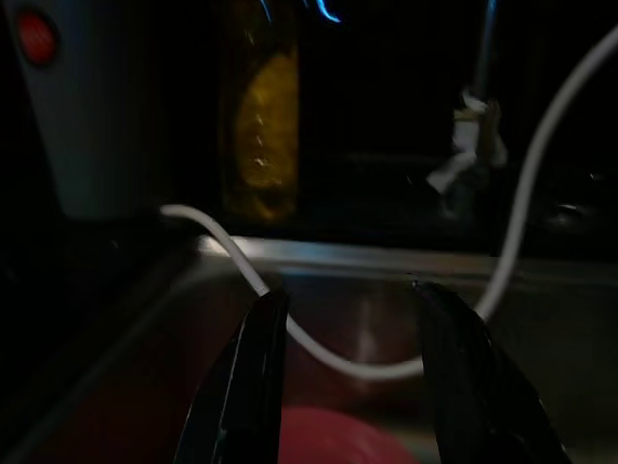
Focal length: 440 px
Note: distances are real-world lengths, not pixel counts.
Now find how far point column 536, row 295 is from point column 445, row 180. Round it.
Roughly 13 centimeters in a straight line.

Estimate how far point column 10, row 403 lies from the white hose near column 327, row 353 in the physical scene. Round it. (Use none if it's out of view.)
Straight line: 23 centimeters.

